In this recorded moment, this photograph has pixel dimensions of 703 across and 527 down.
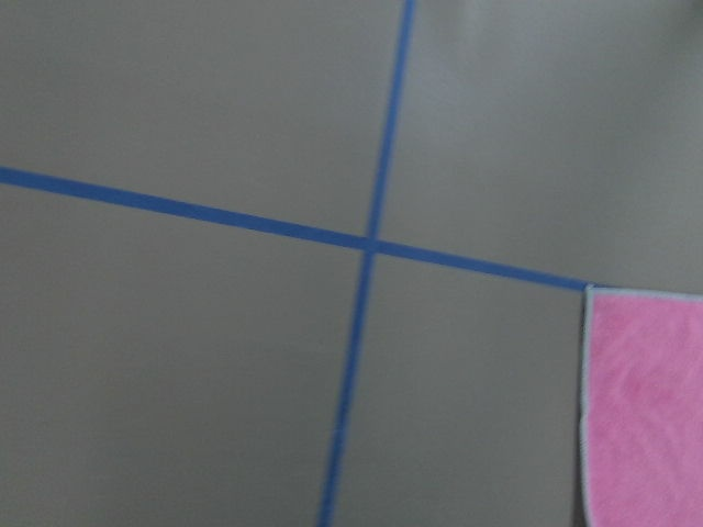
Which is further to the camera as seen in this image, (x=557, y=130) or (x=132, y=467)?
(x=557, y=130)

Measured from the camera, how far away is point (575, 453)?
1.477 ft

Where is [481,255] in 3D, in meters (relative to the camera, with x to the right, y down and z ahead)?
(0.109, -0.009, 0.428)

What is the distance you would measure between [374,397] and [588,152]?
0.304m

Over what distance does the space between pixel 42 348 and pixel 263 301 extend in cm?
13.8

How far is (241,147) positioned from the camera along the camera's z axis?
1.171ft

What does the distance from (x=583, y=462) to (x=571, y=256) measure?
185 mm

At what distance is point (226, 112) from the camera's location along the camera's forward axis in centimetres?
35.4

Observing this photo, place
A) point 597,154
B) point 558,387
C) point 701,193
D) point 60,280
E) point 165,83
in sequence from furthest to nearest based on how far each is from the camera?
point 701,193, point 597,154, point 558,387, point 165,83, point 60,280

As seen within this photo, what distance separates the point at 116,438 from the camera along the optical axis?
1.057 ft

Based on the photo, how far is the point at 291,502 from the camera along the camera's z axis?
35.9 centimetres

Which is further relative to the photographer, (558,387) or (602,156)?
(602,156)

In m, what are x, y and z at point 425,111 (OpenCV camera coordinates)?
(0.060, -0.126, 0.415)

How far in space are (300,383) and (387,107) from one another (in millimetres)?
223

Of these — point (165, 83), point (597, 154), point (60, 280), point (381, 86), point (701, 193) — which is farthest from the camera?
point (701, 193)

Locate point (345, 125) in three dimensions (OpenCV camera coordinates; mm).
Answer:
(-5, -106, 387)

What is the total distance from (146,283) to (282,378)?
0.113 meters

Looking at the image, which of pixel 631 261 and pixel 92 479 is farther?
pixel 631 261

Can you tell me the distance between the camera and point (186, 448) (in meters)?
0.336

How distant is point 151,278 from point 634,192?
443mm

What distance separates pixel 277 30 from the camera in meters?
0.370

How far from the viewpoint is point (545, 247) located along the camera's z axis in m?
0.452

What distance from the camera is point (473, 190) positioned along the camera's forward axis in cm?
42.9
